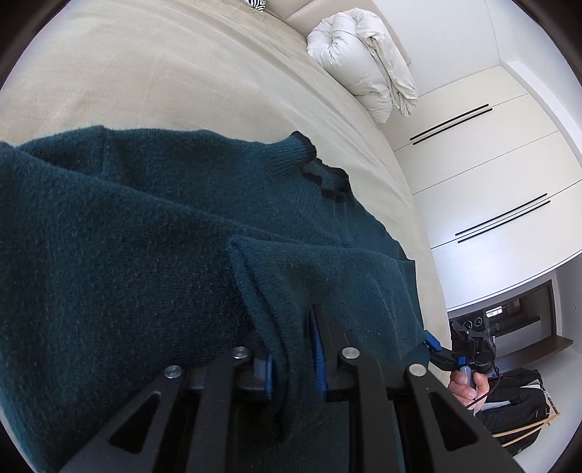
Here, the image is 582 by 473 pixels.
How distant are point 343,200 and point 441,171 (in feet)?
6.120

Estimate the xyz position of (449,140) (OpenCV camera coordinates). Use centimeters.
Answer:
(141.3, -98.4, 143.7)

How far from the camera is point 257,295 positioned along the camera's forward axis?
0.319ft

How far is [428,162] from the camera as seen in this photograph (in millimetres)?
1584

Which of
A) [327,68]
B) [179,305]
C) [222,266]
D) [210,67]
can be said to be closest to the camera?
[179,305]

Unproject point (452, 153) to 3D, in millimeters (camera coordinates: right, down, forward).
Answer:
(1401, -843, 1416)

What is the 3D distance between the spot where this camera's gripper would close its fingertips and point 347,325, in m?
0.053

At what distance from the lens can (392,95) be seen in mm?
926

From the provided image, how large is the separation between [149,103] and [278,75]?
0.289 metres

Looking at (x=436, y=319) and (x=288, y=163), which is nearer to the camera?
(x=288, y=163)

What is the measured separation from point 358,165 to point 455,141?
1838 mm

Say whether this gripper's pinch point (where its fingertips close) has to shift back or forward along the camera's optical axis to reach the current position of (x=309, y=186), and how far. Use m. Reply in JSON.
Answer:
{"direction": "forward", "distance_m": 0.063}

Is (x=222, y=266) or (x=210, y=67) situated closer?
(x=222, y=266)

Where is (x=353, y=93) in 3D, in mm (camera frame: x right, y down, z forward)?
(333, -840, 938)

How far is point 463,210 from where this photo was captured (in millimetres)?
1346

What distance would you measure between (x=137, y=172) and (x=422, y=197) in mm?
1989

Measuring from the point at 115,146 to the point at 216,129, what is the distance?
0.085 metres

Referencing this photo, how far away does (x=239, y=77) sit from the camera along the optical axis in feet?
0.636

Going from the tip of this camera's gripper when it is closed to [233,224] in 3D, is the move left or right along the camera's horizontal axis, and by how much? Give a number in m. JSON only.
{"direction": "left", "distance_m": 0.030}

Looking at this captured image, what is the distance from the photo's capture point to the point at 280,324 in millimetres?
92

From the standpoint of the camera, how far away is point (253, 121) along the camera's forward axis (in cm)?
17.9

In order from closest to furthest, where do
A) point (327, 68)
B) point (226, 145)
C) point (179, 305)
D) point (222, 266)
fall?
point (179, 305) < point (222, 266) < point (226, 145) < point (327, 68)

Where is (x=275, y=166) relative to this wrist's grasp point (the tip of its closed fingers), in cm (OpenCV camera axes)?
(-1.2, -9.8, 3.0)

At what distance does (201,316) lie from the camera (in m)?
0.088

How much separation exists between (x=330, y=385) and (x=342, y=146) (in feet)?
1.297

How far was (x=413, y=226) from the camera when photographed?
0.660 metres

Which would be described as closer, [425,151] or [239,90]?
[239,90]
